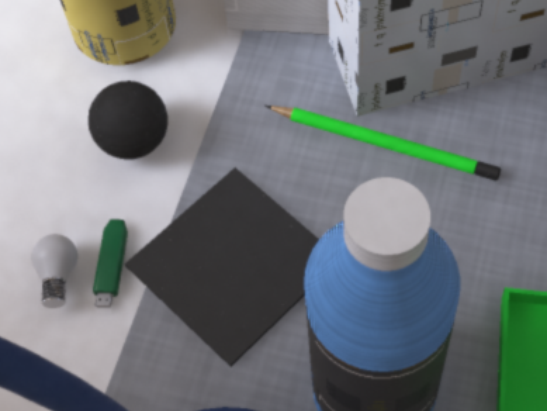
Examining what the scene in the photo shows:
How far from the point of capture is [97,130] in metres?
0.574

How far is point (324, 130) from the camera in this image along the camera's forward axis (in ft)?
1.958

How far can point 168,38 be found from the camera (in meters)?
0.630

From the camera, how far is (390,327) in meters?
0.397

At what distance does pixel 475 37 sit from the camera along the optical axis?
1.854 feet

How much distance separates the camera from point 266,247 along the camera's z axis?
565 millimetres

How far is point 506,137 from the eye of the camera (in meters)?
0.592

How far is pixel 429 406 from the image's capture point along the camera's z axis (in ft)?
1.624

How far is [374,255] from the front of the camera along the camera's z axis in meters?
0.366
